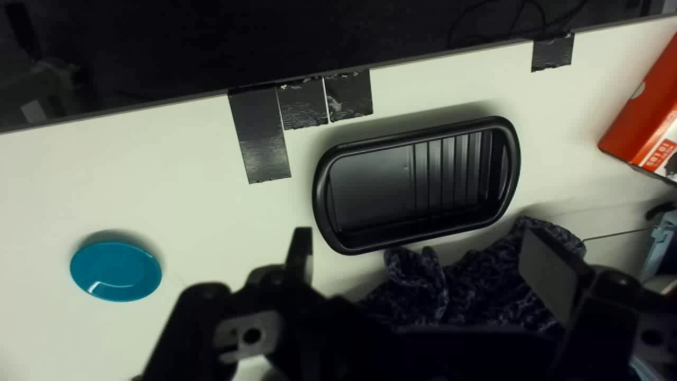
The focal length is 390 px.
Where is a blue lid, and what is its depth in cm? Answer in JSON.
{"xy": [116, 271], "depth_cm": 47.1}
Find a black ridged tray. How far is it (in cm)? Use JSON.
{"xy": [418, 185], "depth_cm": 49.1}
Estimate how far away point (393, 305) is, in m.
0.510
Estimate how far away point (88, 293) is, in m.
0.485
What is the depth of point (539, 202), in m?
0.546
